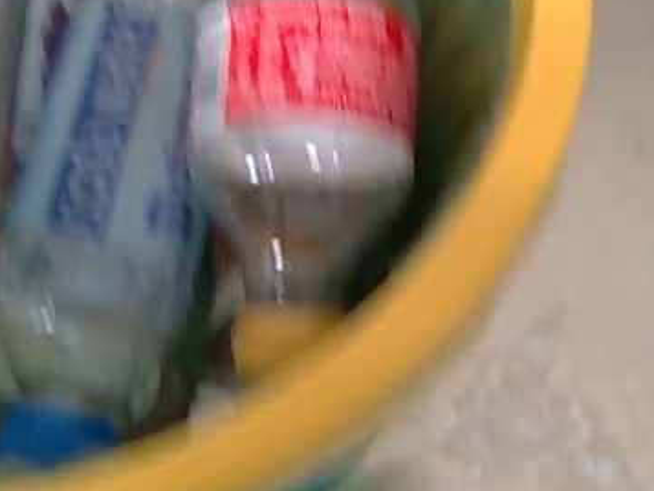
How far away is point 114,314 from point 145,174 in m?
0.041

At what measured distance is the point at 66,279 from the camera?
0.192 m

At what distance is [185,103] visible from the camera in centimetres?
21.7

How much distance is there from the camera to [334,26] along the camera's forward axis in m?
0.179

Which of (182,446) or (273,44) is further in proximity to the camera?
(273,44)

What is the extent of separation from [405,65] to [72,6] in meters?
0.112

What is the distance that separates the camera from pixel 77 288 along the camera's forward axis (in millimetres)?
192

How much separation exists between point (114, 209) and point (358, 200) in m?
0.069

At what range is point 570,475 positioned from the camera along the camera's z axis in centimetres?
39.9

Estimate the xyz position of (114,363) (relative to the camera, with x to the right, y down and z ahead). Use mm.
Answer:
(-58, 32, 194)

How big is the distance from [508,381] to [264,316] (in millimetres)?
274

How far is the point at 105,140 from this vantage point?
206mm

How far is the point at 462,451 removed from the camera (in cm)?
41.0

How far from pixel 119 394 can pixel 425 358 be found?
10.0 centimetres

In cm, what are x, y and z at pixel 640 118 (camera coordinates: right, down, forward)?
(21.2, -8.6, 49.8)

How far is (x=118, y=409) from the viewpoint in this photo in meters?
0.195

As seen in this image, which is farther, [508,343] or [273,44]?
[508,343]

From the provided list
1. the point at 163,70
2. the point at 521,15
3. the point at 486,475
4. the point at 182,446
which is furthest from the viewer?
the point at 486,475

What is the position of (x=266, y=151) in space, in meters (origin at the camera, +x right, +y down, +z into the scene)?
(-0.015, -0.023, 0.178)

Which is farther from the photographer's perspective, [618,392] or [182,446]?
[618,392]

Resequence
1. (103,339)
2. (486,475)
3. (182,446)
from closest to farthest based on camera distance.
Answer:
1. (182,446)
2. (103,339)
3. (486,475)

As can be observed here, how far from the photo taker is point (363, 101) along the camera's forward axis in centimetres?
17.9

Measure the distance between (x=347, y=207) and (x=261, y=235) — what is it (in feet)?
0.080
